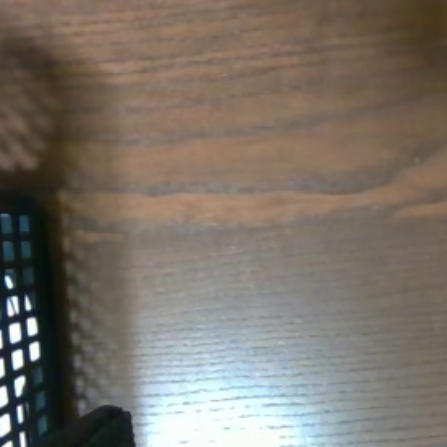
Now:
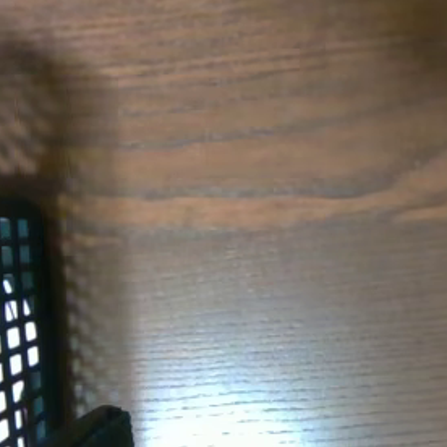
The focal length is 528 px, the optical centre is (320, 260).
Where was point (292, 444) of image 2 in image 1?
[292, 439]
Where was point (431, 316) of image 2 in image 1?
[431, 311]
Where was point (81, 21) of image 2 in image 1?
[82, 17]
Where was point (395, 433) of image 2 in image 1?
[395, 427]
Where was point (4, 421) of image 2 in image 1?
[6, 416]
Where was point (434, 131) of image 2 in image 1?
[434, 127]
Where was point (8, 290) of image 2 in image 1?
[10, 286]
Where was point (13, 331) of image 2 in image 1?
[15, 326]
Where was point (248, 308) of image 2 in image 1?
[248, 303]
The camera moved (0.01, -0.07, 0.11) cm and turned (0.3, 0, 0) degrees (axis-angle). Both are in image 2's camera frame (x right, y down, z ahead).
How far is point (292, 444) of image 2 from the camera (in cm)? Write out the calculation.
Match in image 1: (292, 439)
Lens distortion: small
With the camera's turn undone = (292, 439) rotated by (-0.3, 0, 0) degrees = (292, 442)
Parallax in y = 442 - 444 = -2 px, too small to triangulate
Depth ≈ 26.9 cm
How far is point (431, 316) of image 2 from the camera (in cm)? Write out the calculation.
Match in image 1: (431, 311)
Lens distortion: small
With the camera's turn undone = (431, 311) rotated by (-0.3, 0, 0) degrees = (431, 314)
Parallax in y = 314 - 316 = -2 px, too small to triangulate
Depth ≈ 26.1 cm
